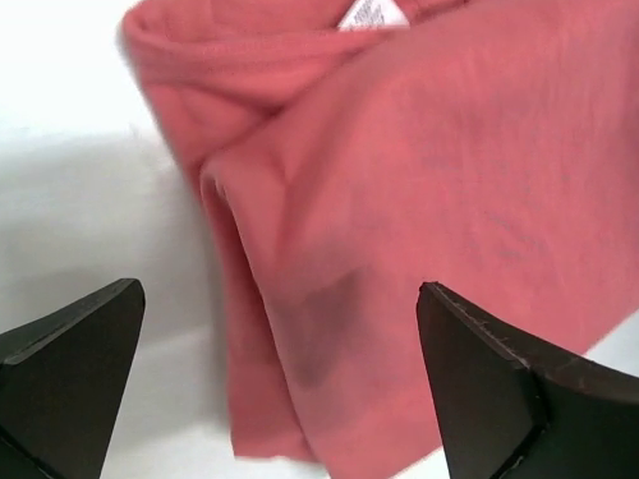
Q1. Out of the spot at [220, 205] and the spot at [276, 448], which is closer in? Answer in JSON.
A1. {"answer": "spot at [220, 205]"}

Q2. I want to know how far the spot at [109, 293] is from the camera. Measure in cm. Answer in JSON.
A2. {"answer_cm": 12.7}

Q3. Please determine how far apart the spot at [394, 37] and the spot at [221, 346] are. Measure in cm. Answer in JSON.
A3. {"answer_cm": 15.4}

